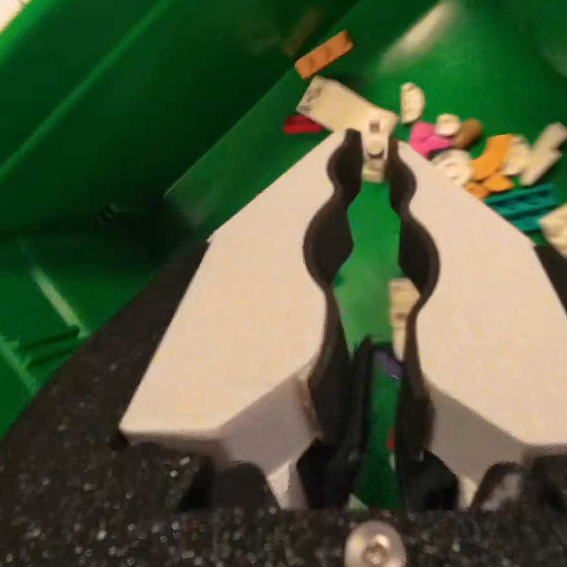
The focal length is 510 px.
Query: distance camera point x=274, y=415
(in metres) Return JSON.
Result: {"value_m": 0.072}
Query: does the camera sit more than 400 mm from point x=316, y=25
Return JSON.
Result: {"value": false}
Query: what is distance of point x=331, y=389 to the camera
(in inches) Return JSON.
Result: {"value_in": 3.2}
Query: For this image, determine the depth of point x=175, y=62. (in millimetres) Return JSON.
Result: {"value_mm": 167}
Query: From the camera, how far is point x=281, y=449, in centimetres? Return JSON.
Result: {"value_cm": 7.6}
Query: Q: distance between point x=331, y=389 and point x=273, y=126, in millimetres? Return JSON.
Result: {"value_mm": 157}
